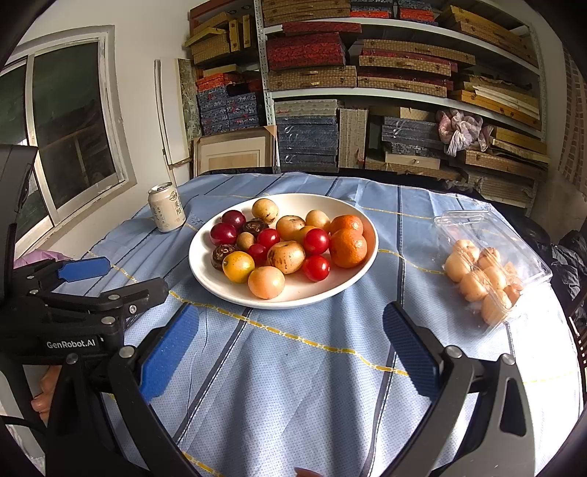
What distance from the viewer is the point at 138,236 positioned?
412 millimetres

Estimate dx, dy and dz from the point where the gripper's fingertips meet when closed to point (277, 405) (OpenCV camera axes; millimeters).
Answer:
(-12, 100, 22)

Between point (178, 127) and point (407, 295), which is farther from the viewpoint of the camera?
point (178, 127)

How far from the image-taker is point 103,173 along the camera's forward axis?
100.3 centimetres

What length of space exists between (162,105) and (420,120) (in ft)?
5.461

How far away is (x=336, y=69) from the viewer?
976mm

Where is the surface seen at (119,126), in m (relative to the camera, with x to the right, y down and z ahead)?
(-1.067, -0.720, 0.956)

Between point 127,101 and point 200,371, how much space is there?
1548 millimetres

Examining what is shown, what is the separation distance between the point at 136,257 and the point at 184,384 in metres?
0.281

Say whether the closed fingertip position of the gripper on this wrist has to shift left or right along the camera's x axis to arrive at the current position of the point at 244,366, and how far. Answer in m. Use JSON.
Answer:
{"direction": "left", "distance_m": 0.045}

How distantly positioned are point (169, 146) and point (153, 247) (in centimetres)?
133.4

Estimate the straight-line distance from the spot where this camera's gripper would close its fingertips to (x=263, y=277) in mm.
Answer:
109

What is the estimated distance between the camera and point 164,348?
0.218 ft

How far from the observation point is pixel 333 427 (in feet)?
0.427

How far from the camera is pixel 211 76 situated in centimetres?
128.9

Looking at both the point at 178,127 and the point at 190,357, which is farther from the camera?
the point at 178,127

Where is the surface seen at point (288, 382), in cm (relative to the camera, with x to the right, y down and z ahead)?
(-0.2, 12.3, 17.1)

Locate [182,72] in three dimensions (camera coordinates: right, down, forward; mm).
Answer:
(-802, -1267, 1180)

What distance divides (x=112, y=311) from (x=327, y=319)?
0.198 meters

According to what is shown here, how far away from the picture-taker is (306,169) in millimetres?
1440

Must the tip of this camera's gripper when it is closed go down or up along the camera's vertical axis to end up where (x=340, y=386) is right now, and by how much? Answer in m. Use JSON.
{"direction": "down", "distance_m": 0.088}

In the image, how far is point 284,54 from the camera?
0.940m

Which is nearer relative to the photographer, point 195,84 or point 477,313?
point 477,313

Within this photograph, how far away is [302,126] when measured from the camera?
1284mm

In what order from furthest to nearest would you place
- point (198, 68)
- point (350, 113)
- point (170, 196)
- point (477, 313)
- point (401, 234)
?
point (198, 68), point (350, 113), point (170, 196), point (401, 234), point (477, 313)

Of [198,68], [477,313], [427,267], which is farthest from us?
[198,68]

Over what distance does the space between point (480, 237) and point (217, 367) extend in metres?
0.390
